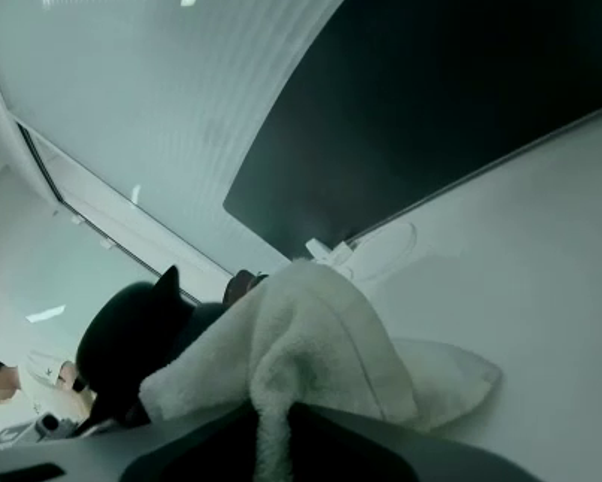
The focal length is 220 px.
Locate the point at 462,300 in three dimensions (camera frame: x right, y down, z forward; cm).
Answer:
(15.2, 4.8, 18.6)

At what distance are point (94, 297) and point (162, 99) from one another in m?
1.844

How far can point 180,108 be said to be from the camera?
41.9 centimetres

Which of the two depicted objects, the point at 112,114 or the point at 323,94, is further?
the point at 112,114

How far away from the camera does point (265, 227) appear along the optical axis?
1.688ft

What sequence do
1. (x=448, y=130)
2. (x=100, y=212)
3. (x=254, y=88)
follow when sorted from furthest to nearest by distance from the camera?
(x=100, y=212), (x=254, y=88), (x=448, y=130)

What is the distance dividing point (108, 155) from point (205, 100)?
0.534 m

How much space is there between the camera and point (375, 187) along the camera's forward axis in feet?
1.129

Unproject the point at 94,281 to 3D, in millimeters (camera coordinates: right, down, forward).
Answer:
(-1717, 250, 1412)

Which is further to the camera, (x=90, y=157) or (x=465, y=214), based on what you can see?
(x=90, y=157)

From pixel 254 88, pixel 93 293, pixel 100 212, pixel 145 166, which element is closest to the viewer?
pixel 254 88

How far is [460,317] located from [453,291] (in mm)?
31

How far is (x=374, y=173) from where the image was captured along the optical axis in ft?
1.079

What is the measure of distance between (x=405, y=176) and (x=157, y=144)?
0.573 meters

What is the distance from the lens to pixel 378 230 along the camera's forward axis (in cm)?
39.2

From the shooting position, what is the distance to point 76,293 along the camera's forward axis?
1.296 m

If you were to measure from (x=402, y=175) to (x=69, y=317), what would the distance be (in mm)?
2279

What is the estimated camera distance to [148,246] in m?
1.804

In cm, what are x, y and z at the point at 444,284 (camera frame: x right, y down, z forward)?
(15.0, 3.9, 21.5)

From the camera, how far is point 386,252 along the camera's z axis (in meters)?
0.333

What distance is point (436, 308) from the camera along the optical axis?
20.3 cm

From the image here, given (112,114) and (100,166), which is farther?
(100,166)

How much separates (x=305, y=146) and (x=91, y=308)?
206.4 centimetres
